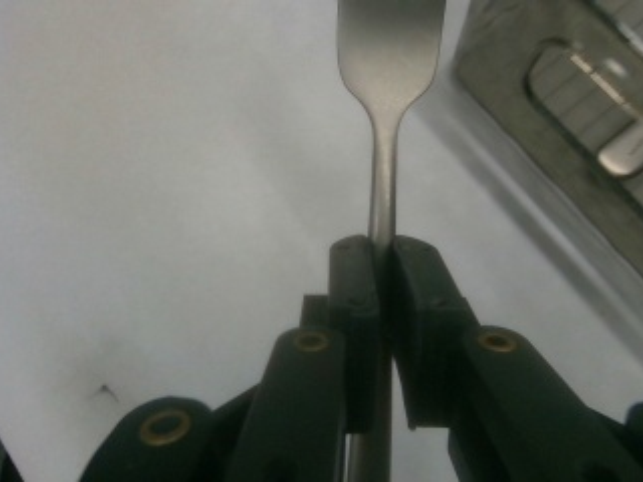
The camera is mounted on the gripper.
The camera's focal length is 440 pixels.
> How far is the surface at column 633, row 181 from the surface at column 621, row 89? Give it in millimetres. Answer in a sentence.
They're about 75 millimeters apart.
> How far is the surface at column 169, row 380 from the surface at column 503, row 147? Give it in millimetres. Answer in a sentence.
They're about 168 millimeters apart.
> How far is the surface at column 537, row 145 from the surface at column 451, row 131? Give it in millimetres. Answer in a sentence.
They're about 35 millimeters apart.
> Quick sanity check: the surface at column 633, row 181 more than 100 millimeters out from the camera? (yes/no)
Yes
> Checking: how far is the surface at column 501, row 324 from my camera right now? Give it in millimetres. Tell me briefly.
Approximately 169 millimeters.
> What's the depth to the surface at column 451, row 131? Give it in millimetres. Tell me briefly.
Approximately 184 millimeters.
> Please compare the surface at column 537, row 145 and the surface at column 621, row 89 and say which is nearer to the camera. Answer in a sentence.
The surface at column 621, row 89 is the nearer one.
